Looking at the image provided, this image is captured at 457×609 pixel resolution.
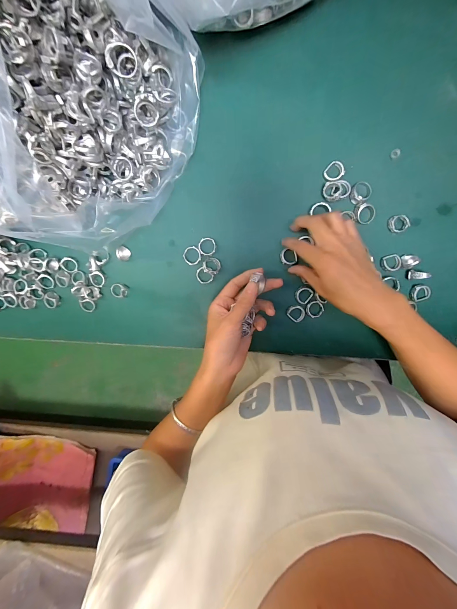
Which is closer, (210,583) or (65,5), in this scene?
(210,583)

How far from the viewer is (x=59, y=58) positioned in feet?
0.767

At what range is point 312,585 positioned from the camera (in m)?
0.142

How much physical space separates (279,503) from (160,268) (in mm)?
296

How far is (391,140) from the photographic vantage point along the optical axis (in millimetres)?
324

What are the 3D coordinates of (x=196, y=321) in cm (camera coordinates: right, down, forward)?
(-4.6, 2.4, 36.9)

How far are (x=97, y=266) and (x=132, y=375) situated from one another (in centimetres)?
91.3

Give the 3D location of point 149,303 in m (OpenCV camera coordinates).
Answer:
(-0.116, -0.002, 0.372)

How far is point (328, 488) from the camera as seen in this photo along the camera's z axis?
0.585ft

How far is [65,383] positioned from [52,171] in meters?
1.201

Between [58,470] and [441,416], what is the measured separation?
1264mm

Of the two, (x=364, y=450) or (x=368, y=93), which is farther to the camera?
(x=368, y=93)

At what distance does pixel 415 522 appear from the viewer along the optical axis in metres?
0.161

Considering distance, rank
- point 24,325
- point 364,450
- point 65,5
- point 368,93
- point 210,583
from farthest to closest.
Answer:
1. point 24,325
2. point 368,93
3. point 65,5
4. point 364,450
5. point 210,583

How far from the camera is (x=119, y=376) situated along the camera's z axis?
115.4cm

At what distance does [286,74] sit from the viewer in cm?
32.5

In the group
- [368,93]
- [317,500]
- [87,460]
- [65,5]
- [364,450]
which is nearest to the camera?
[317,500]

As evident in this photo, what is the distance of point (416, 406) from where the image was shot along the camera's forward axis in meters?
0.217

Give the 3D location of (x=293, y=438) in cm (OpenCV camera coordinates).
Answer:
(5.2, 10.6, 20.2)

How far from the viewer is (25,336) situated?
1.255 ft

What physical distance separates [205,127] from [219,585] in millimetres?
434

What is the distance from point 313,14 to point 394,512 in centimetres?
50.8

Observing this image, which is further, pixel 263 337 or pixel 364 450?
pixel 263 337
